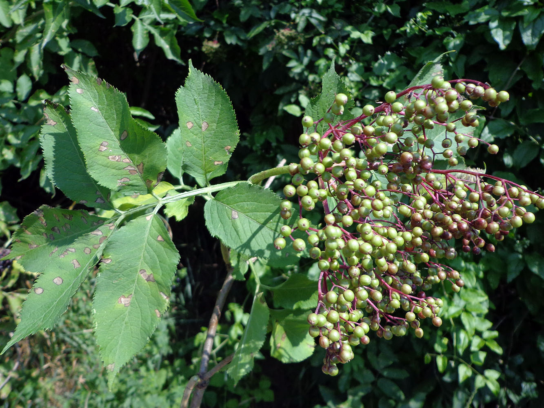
In this image, is the green leaflet at 132,289 over 7 inches away from the camera? (Y/N)
Y
Is the separation between the spot at pixel 435,190 and the camera under 6.2 inches? (Y/N)
N
What's the 3D distance the spot at pixel 70,143 to the green leaflet at 132,289 in inches? A rough figure will do.
3
